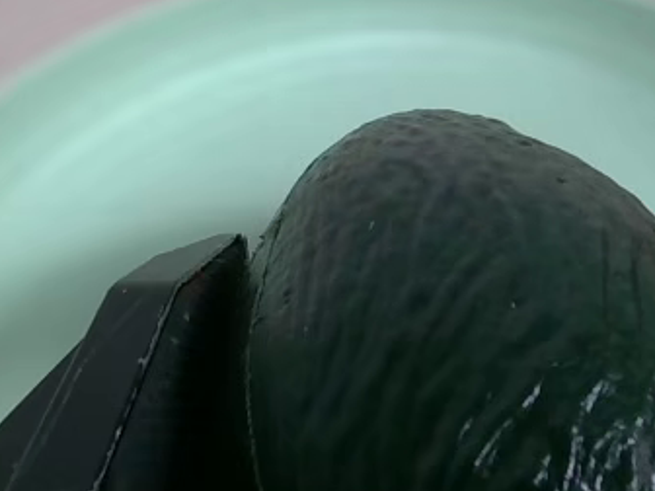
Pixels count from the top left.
[request] Range to the dark green avocado at (500,382), in cm? A rough figure will do. Number only.
[reply] 6
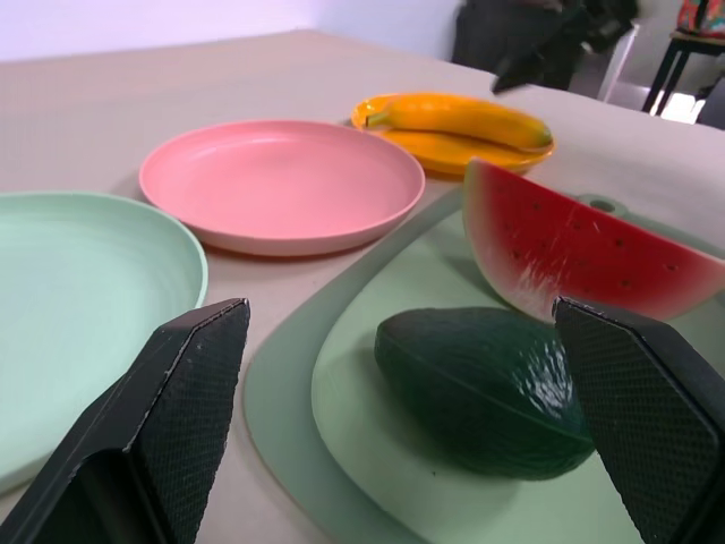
[request] Range to the spot at (120,273), in cm? A rough figure will do. Number only.
[reply] 23
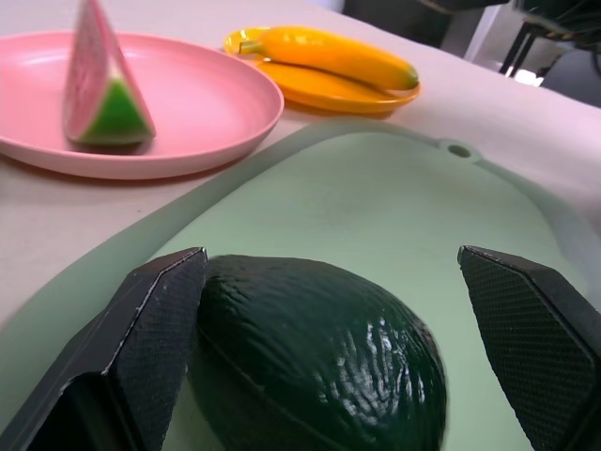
[request] Range to the avocado at (319,361), in cm? A rough figure will do. Number only.
[reply] 7
